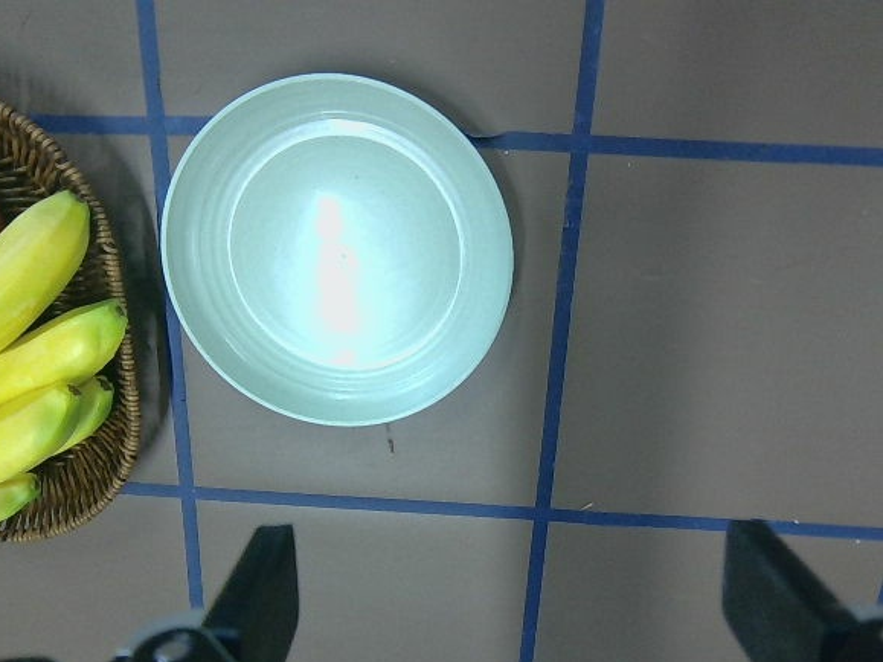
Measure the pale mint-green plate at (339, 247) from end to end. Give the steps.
True span ≈ 19.5 cm
Endpoints: (337, 75), (337, 424)
Span in the image = 424 − 75 = 349 px
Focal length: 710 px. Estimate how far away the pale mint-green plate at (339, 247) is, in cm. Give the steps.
Depth = focal length × true span / span in the image = 710 × 19.5 / 349 = 39.7 cm
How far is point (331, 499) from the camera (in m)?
0.48
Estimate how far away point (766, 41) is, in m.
0.37
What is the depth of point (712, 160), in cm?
39.4
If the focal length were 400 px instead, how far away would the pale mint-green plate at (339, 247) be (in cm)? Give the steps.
Depth = focal length × true span / span in the image = 400 × 19.5 / 349 = 22.3 cm
